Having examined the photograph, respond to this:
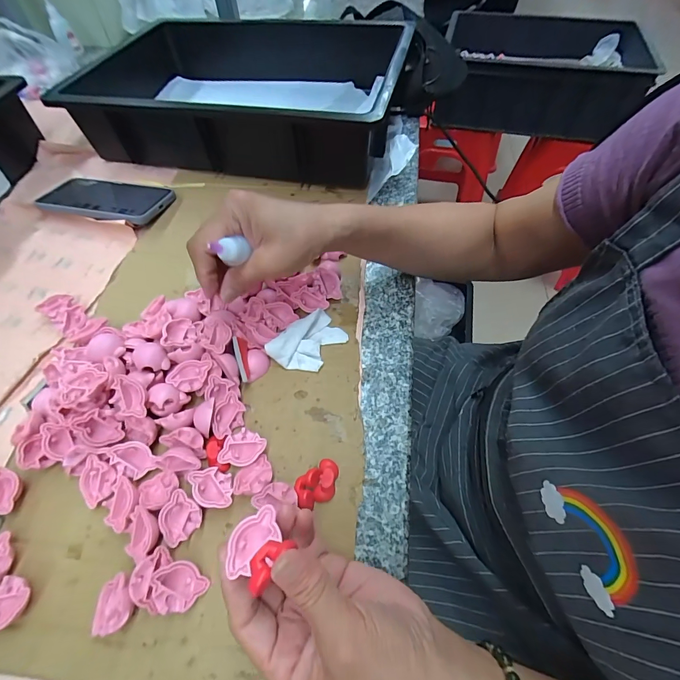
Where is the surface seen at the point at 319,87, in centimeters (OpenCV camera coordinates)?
(-3.6, -44.9, 62.2)

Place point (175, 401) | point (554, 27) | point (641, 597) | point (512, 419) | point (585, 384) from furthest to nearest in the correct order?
point (554, 27), point (175, 401), point (512, 419), point (585, 384), point (641, 597)

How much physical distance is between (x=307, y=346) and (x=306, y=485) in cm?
12.4

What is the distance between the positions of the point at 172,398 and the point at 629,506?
0.31 meters

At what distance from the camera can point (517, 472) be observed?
0.24m

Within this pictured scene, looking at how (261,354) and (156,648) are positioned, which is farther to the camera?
(261,354)

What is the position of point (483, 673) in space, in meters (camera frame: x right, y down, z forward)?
(0.081, 0.188, 0.195)

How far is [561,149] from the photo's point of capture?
1.07m

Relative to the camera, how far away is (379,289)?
1.274 ft

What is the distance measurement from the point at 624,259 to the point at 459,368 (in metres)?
0.25

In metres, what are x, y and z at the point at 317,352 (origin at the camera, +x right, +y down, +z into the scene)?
(-0.022, 0.012, 0.332)

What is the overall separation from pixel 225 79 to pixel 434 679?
834 mm

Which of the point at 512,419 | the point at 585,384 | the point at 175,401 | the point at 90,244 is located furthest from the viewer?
the point at 90,244

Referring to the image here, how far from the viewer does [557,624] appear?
0.27 m

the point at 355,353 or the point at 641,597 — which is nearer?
the point at 641,597

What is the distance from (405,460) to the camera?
288 millimetres

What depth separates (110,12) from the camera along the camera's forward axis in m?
0.76

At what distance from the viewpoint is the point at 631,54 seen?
112.8 centimetres

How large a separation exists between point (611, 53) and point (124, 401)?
1668 millimetres

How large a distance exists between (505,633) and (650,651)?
0.18m

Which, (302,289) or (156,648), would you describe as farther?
(302,289)

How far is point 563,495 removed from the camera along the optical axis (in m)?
0.21

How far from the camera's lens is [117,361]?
29.1 cm
